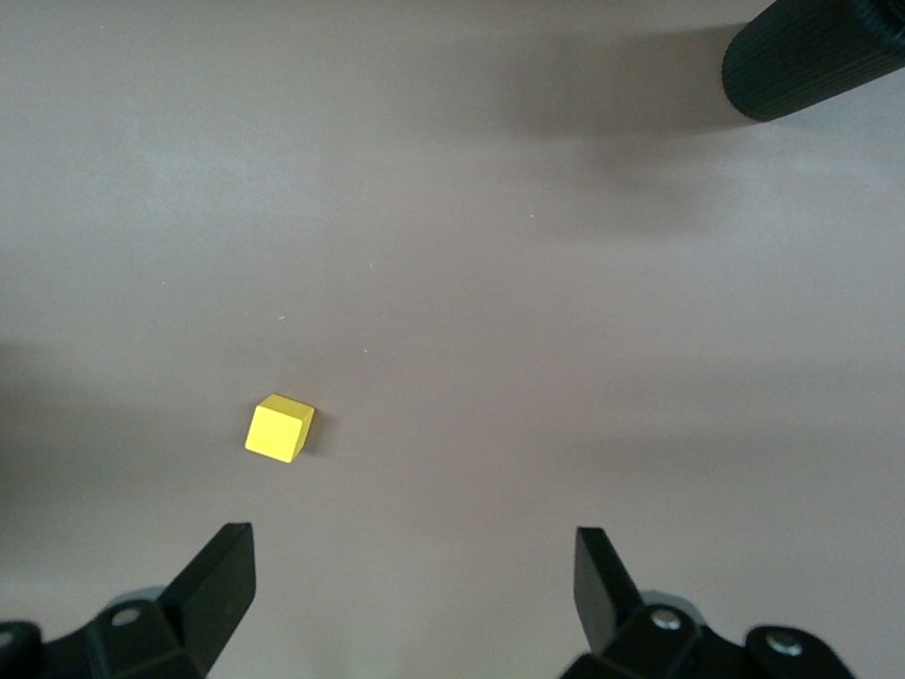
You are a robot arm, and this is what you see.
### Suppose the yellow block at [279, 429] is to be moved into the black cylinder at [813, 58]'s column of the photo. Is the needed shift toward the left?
no

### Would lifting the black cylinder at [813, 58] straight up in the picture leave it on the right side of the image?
yes

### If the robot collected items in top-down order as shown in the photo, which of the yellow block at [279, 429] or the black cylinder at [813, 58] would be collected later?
the yellow block

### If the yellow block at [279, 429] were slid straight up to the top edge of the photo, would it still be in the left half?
yes

